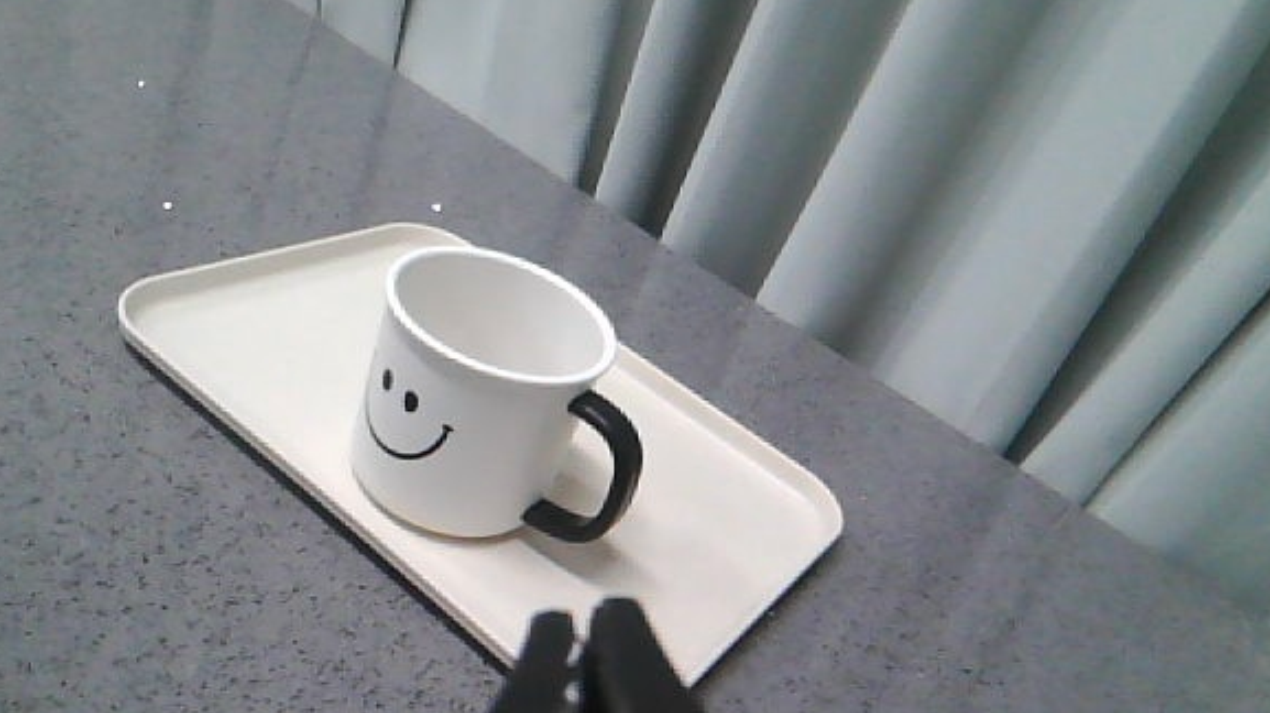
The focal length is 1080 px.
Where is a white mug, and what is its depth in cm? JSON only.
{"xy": [445, 370], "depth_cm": 38.5}
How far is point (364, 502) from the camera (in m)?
0.436
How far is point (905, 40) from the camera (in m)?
0.619
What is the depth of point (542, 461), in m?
0.421
